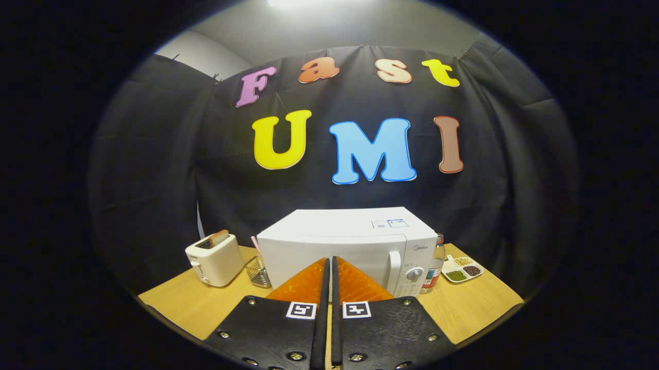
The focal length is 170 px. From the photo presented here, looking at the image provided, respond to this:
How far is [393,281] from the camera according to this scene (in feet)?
0.952

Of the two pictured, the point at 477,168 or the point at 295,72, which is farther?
the point at 295,72

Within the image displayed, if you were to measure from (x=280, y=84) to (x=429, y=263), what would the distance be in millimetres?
1053

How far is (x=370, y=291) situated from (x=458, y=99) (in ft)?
3.220

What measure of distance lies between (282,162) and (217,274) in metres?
0.575

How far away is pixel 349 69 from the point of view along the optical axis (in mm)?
628

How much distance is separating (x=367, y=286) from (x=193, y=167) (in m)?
1.110

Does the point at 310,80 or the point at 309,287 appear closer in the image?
the point at 309,287

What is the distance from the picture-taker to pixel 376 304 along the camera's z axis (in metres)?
0.065

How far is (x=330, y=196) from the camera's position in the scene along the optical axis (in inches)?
27.11

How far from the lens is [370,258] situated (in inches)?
11.91

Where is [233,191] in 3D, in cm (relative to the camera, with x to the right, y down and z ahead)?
(-51.3, 0.2, 75.1)

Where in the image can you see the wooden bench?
(473,308)

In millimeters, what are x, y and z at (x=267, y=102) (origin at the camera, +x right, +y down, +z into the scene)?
(-341, -527, 704)

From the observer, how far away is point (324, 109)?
66.2 cm

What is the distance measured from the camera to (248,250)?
0.709 metres

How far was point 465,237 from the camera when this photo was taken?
1.993ft

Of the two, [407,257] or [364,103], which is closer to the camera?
[407,257]
